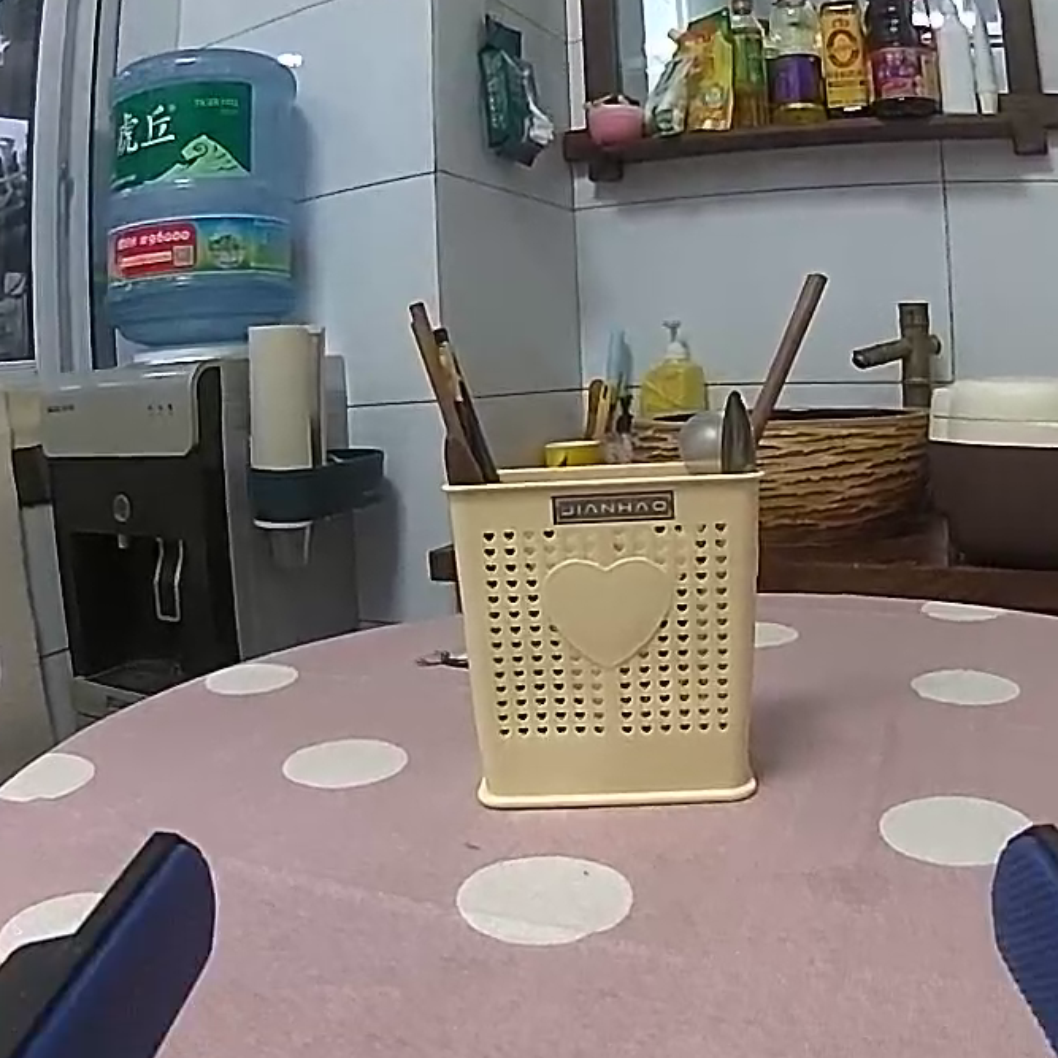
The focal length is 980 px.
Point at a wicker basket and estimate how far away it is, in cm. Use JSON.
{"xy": [835, 470], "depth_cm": 104.4}
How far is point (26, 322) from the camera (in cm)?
119.1
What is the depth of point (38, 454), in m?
1.156
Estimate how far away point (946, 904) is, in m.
0.343
